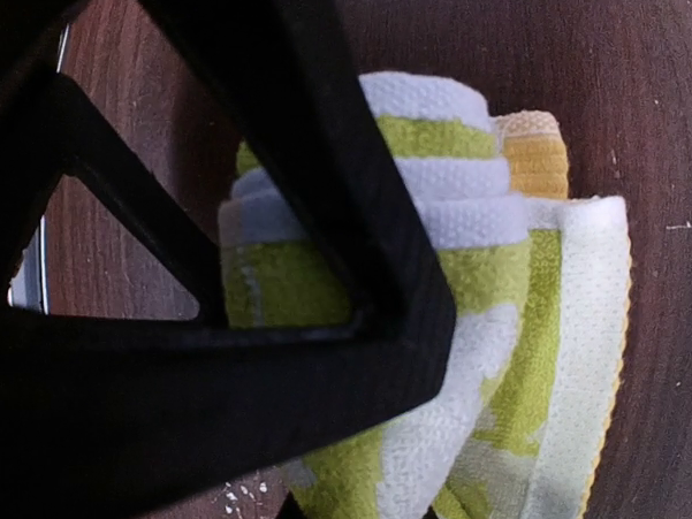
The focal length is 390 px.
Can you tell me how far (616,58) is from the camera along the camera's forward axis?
0.078m

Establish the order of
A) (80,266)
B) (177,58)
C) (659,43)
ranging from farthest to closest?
(80,266), (177,58), (659,43)

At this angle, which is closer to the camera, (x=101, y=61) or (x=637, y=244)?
(x=637, y=244)

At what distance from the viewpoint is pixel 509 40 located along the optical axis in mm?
86

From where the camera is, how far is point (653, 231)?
0.081 m

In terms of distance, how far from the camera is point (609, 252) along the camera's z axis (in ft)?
0.215

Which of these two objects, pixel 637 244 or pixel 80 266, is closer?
pixel 637 244

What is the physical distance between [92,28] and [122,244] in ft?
0.324

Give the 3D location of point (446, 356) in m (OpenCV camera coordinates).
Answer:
(0.013, 0.013, 0.049)

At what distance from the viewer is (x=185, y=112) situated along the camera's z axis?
113 millimetres

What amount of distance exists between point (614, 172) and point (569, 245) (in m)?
0.035

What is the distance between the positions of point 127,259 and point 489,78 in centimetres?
12.9

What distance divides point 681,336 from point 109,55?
0.218 m

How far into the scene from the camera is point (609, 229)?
6.6 cm

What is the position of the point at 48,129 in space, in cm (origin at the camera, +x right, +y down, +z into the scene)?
(-6.4, -2.8, 6.4)

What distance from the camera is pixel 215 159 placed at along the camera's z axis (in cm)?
11.1

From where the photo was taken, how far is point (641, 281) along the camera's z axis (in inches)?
3.27

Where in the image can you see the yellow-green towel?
(483, 297)
